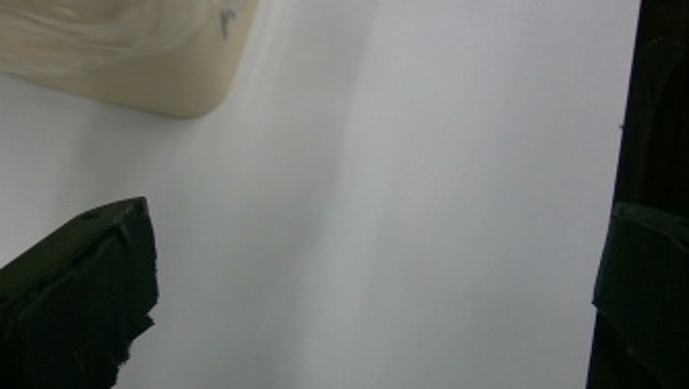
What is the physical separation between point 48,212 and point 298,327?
149 millimetres

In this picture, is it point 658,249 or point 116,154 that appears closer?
point 658,249

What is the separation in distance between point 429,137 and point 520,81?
6.7 cm

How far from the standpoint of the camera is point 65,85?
0.776 feet

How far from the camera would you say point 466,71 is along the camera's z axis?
0.27m

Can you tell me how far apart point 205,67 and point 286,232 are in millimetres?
94

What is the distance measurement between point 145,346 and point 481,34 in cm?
26.0

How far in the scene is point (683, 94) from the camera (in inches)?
10.51

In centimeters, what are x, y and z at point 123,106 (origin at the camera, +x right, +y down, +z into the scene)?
(-12.5, -4.9, 24.9)

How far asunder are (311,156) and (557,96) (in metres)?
0.15

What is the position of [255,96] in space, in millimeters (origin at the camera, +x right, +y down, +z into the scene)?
(-51, -56, 257)

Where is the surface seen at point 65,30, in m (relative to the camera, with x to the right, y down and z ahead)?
(-0.096, -0.057, 0.152)

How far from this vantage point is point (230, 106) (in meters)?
0.26

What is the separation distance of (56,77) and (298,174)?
133 millimetres

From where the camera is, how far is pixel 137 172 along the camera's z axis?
244mm

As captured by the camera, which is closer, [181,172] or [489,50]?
[181,172]

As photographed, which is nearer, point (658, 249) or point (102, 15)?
point (658, 249)

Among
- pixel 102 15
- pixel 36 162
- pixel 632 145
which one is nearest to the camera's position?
pixel 102 15

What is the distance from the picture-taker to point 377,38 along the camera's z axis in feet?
0.88

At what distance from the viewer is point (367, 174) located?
254mm

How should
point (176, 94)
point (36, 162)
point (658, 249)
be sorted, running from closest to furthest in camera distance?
point (658, 249) → point (176, 94) → point (36, 162)

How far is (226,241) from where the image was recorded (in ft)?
0.79

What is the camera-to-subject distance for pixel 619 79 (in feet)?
0.90
